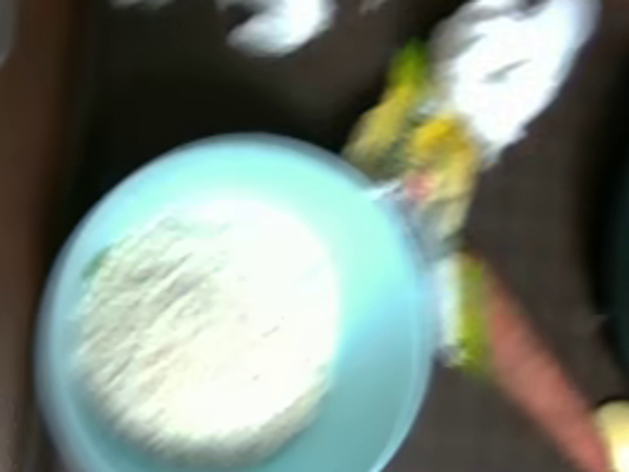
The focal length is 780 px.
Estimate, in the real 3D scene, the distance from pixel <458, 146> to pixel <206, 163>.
10 centimeters.

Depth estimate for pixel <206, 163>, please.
24 centimeters.

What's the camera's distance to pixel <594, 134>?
34 centimeters.

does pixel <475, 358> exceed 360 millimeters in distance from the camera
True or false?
False.

